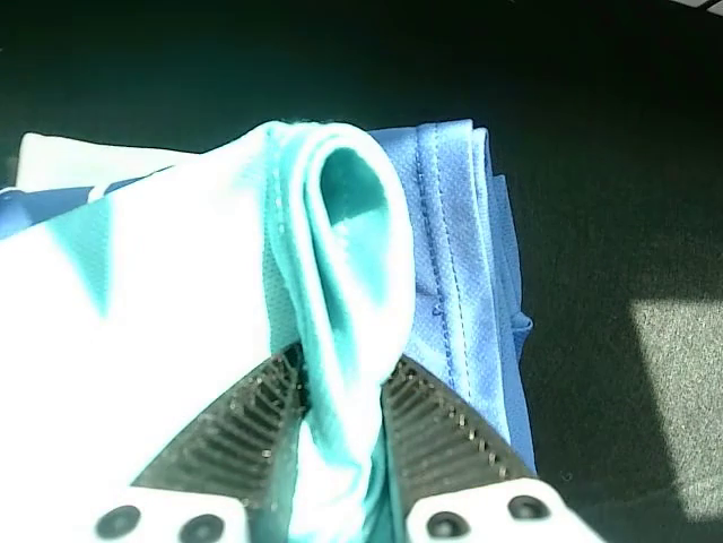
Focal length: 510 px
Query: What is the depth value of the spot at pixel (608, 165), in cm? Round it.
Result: 29
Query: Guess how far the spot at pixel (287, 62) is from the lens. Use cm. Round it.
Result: 24
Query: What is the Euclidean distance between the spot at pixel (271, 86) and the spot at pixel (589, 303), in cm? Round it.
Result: 20
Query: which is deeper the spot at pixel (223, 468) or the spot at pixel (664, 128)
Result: spot at pixel (664, 128)
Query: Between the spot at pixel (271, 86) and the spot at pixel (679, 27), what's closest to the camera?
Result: spot at pixel (271, 86)
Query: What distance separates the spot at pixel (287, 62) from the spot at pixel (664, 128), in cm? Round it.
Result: 23
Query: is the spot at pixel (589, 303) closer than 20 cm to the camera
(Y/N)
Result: N
